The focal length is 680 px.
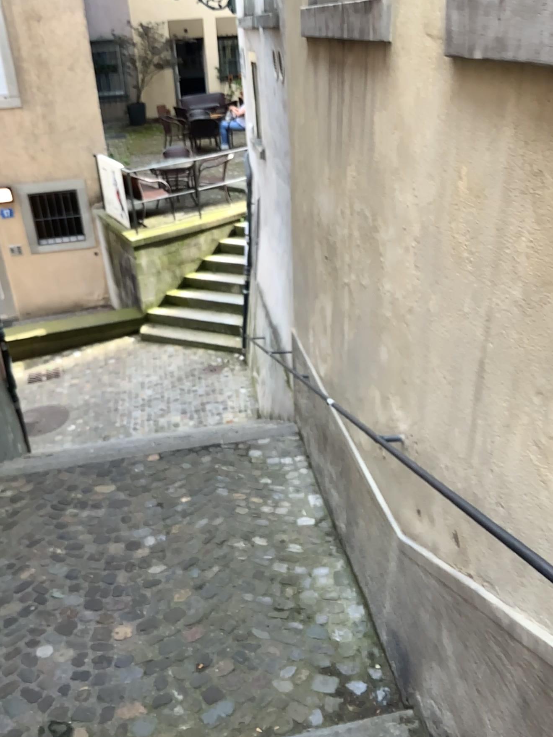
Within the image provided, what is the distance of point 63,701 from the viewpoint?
2.96m

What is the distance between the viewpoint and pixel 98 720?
2871 millimetres

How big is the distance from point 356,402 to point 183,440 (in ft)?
6.85

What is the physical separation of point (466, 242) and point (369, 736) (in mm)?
1999

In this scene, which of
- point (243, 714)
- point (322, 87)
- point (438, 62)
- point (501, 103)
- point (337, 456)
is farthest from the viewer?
point (337, 456)

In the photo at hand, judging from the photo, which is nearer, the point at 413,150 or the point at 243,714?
the point at 413,150

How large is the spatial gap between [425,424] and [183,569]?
1973 millimetres

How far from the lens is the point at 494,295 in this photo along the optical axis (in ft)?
5.48

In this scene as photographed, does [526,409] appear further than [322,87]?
No

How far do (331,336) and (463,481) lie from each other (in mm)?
1659

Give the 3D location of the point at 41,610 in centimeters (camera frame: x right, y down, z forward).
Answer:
(-122, 125, 348)

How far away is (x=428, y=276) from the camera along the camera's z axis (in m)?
2.11

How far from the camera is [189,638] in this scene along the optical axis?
3269 mm

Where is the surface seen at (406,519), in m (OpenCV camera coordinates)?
(0.50, 0.58, 2.60)

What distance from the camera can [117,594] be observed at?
3.56 m

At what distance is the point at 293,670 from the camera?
306 centimetres

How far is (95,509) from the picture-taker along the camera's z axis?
4.26m

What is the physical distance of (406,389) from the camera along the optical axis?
8.05 feet

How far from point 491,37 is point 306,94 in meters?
2.04

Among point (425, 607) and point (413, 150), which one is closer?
point (413, 150)

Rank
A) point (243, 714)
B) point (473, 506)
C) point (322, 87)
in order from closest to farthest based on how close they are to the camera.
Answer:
point (473, 506) → point (243, 714) → point (322, 87)

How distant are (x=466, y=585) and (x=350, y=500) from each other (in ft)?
4.56

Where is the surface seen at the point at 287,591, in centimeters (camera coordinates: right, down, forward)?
(6, 117, 353)
